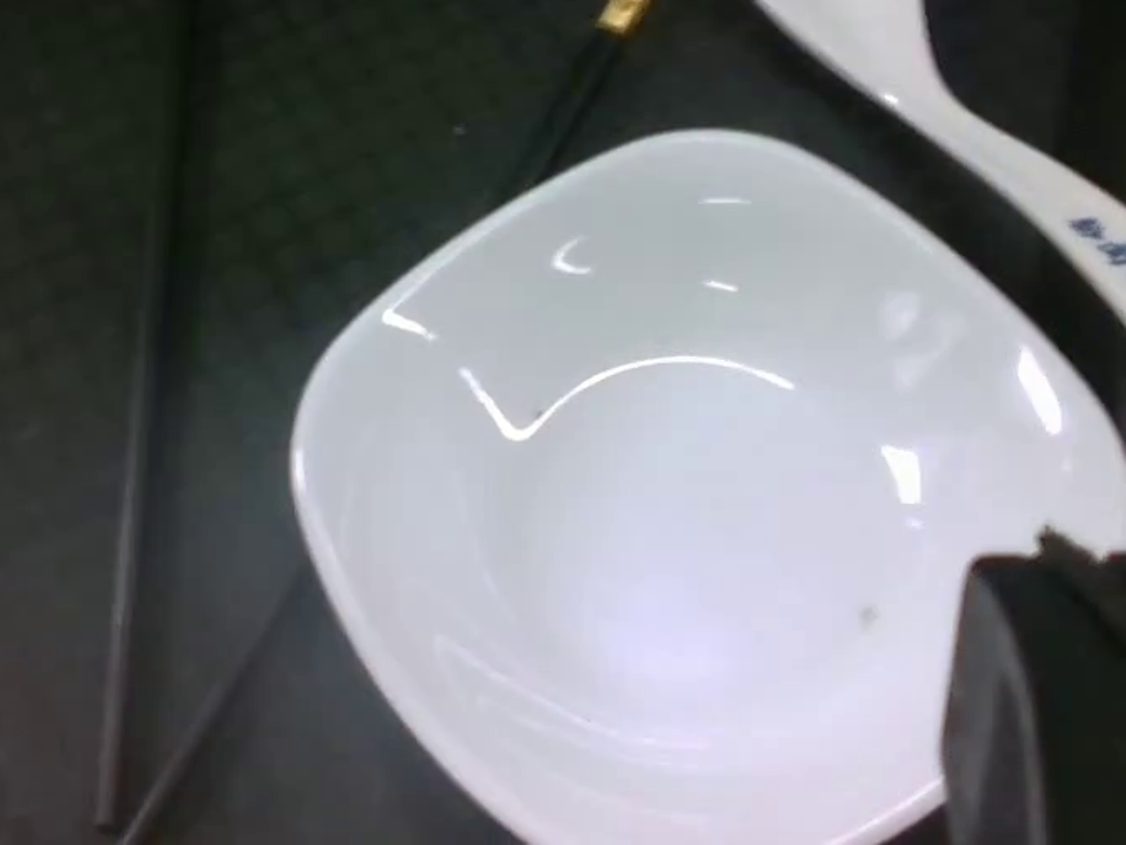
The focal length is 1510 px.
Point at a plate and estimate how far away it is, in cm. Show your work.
Position in the image: (685, 445)
Edge pixels: (447, 770), (947, 248)
Size in the image = √((947 - 447)² + (770 - 248)²) = 723 px
True size ≈ 12.4 cm
Distance from the camera = focal length × true size / size in the image = 1510 × 12.4 / 723 = 25.9 cm
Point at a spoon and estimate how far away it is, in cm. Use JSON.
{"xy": [967, 126], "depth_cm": 30.0}
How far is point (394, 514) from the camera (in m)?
0.258
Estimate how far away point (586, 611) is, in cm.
26.6
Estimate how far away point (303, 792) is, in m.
0.261
